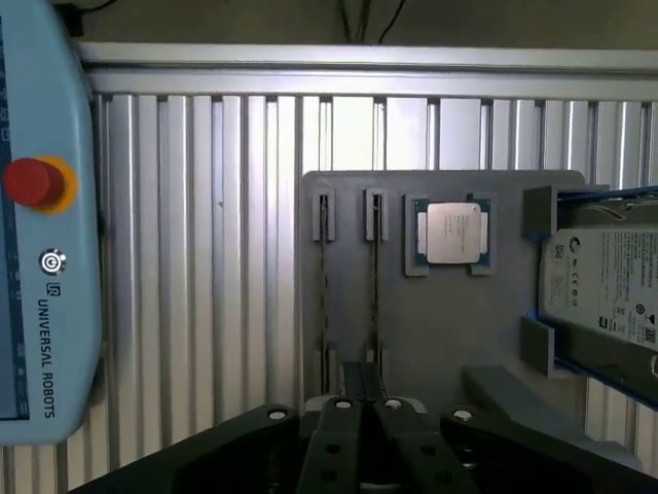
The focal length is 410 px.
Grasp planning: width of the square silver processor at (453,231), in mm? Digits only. 43
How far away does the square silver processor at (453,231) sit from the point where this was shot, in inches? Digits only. 11.1
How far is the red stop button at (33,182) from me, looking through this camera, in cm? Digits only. 24.1
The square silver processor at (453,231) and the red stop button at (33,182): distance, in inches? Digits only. 10.6
